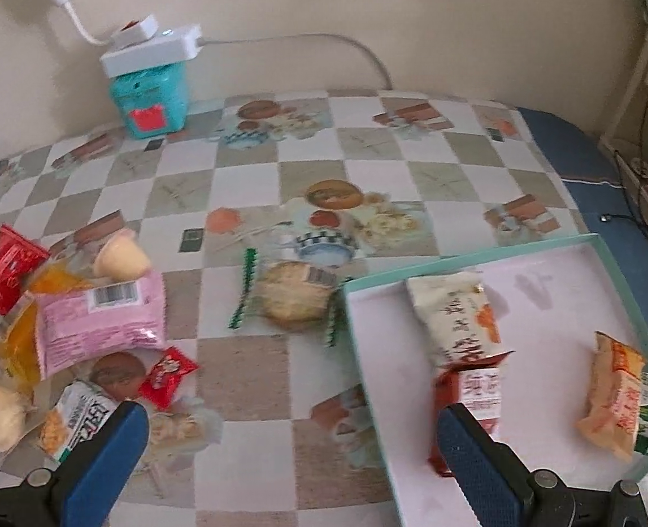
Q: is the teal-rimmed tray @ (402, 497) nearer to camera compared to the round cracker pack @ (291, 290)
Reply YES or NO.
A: YES
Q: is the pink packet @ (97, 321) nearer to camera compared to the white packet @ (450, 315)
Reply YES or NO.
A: YES
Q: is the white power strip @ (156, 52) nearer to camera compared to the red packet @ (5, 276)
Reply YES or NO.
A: NO
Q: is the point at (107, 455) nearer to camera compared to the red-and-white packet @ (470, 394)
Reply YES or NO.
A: YES
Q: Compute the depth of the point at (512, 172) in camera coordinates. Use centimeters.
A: 35.6 centimeters
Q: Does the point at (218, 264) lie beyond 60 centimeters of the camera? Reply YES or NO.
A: NO
